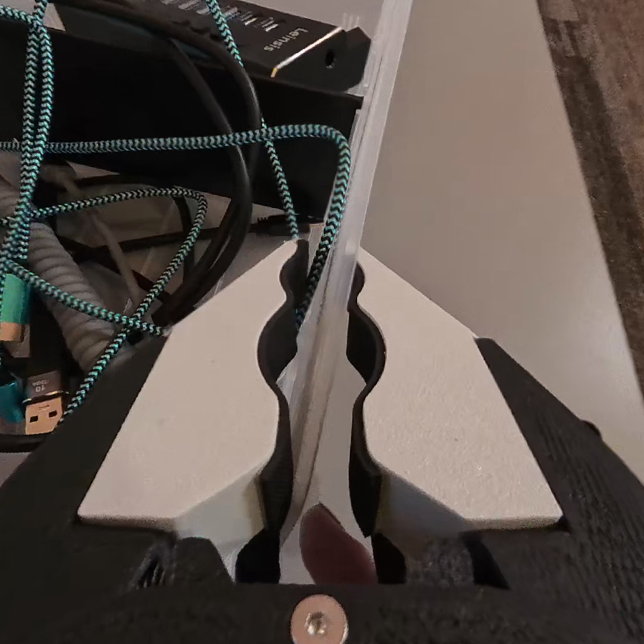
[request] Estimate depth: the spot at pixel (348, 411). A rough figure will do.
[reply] 0.20 metres
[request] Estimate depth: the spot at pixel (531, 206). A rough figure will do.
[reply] 0.26 metres
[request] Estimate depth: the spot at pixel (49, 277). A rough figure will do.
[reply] 0.16 metres
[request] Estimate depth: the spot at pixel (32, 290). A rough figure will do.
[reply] 0.16 metres
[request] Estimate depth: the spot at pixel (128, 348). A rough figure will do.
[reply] 0.15 metres
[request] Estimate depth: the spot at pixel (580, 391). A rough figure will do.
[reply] 0.22 metres
